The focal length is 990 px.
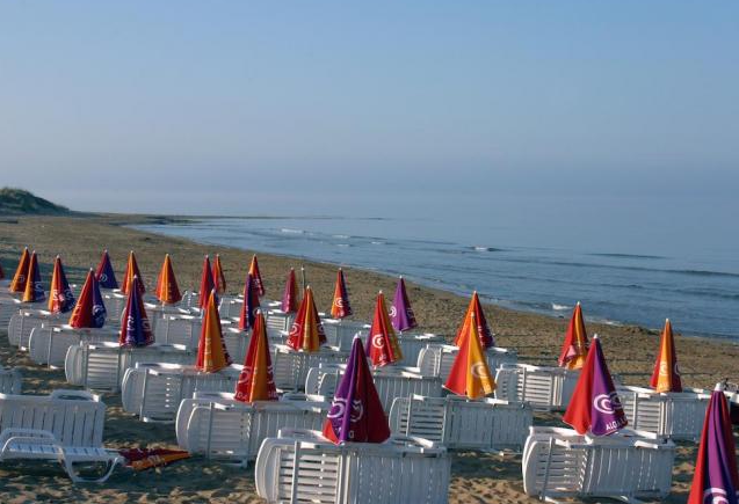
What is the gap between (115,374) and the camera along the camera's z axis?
37.4ft

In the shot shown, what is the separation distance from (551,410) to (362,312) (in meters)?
11.7

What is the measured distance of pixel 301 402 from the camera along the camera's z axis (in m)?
8.88

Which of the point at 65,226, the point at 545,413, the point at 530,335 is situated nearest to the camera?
the point at 545,413

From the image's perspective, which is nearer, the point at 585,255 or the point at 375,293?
the point at 375,293

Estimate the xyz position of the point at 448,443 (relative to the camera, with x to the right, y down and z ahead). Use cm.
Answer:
(77, 186, 963)

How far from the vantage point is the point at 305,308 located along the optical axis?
12259mm

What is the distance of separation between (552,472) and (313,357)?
481 centimetres

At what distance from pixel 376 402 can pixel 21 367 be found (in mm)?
6895

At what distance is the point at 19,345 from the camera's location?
13.6m

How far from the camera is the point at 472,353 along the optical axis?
941 centimetres

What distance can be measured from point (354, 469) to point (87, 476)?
2192 millimetres

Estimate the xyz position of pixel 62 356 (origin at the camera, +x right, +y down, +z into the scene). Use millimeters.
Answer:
(-3915, 1330, 12612)

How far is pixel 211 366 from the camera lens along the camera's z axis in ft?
32.9

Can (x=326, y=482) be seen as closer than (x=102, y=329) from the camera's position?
Yes

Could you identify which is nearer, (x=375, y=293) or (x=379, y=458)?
(x=379, y=458)

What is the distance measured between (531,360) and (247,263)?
21589mm

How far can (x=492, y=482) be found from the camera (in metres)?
8.60

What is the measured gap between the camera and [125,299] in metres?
16.1

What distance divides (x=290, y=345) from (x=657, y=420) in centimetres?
444

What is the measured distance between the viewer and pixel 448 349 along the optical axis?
43.4 feet

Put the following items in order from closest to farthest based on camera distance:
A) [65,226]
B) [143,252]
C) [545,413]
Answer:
[545,413]
[143,252]
[65,226]

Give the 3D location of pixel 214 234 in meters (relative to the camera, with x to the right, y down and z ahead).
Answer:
(-10.86, -1.21, 69.19)
